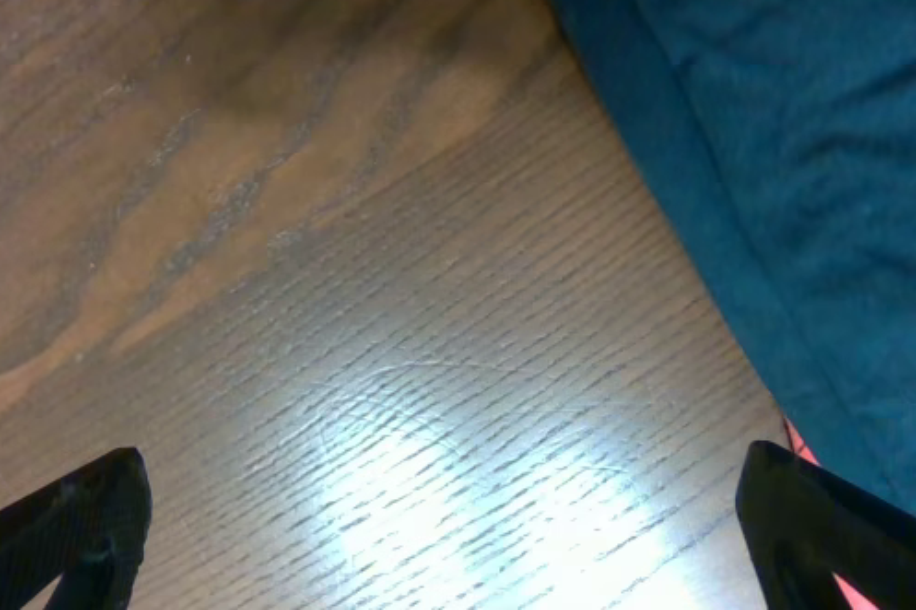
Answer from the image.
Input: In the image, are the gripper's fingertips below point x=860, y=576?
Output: No.
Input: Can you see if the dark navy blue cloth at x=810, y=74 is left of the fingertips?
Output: no
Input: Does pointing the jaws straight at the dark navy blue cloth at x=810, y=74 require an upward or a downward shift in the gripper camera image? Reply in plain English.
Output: Should be up.
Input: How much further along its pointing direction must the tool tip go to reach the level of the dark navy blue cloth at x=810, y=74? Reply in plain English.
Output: 9.7cm more.
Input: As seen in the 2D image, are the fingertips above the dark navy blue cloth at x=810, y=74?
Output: No.
